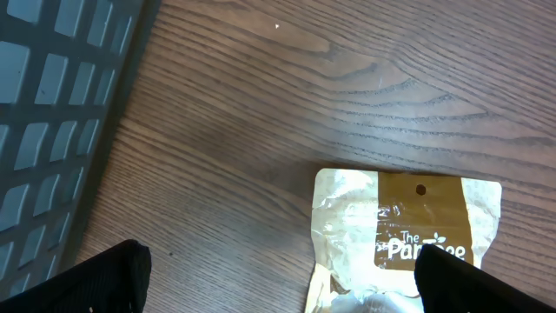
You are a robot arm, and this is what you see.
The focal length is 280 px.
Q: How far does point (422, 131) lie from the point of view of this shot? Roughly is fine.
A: 22 centimeters
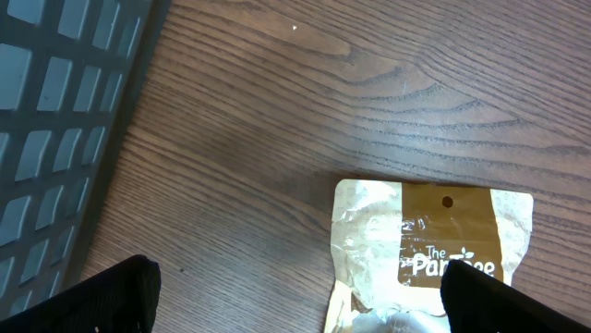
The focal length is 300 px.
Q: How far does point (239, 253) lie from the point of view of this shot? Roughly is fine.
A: 25 centimeters
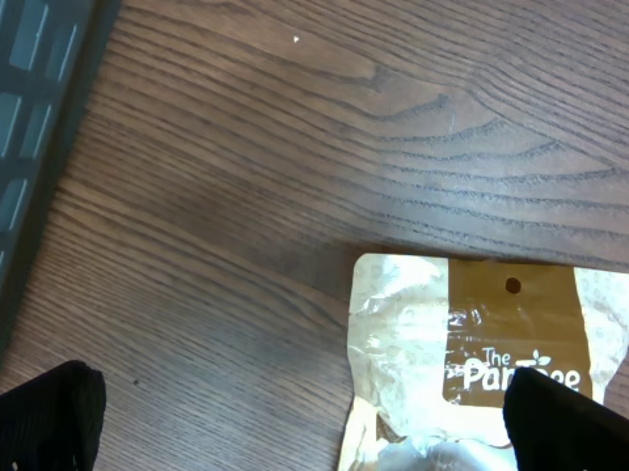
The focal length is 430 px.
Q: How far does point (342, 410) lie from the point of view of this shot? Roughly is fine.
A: 24 centimeters
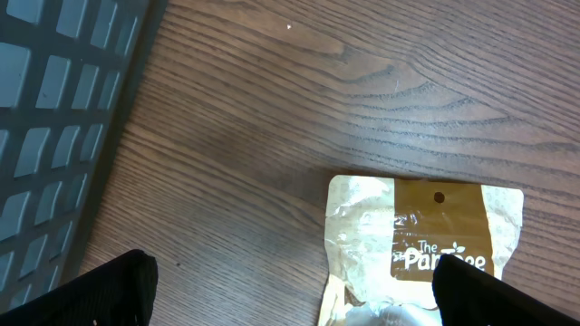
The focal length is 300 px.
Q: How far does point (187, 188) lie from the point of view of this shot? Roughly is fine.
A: 24 centimeters
